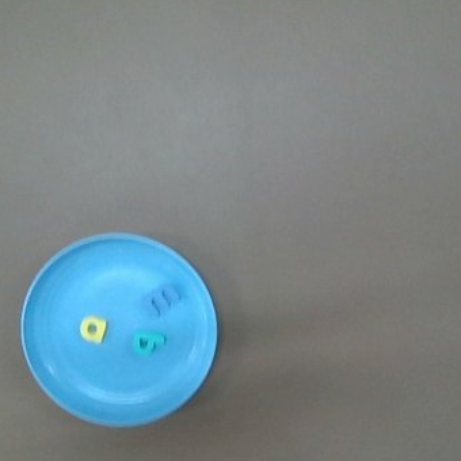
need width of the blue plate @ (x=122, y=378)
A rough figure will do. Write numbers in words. twenty centimetres
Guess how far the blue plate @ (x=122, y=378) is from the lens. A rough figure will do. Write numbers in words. fifty-six centimetres
